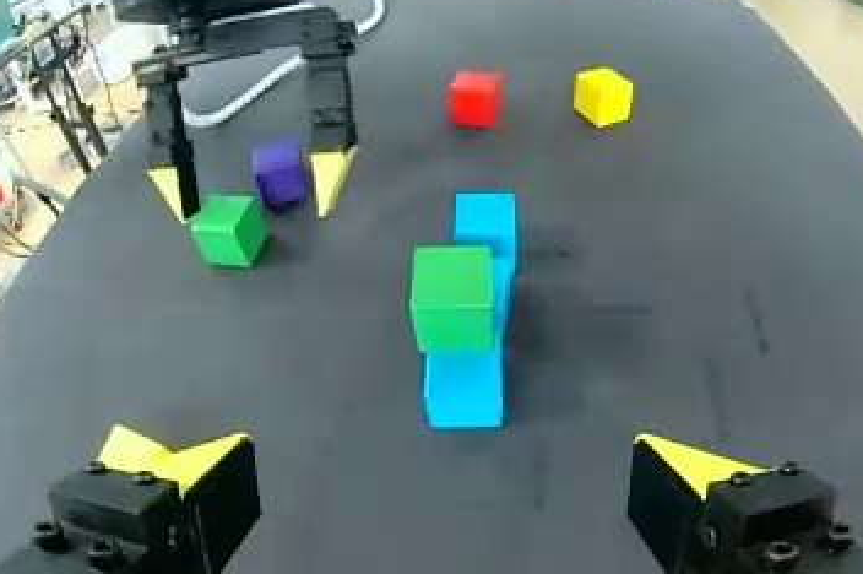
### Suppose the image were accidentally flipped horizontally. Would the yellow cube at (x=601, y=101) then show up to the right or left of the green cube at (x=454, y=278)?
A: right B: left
B

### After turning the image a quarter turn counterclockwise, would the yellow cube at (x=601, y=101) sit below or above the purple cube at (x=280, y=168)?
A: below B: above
B

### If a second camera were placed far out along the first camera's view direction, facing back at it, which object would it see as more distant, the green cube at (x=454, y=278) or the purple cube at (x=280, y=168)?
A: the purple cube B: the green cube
B

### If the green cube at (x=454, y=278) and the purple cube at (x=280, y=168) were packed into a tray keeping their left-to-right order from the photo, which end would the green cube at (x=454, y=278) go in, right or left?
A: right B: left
A

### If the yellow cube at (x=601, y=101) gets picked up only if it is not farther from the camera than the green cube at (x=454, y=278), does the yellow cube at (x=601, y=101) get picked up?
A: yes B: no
B

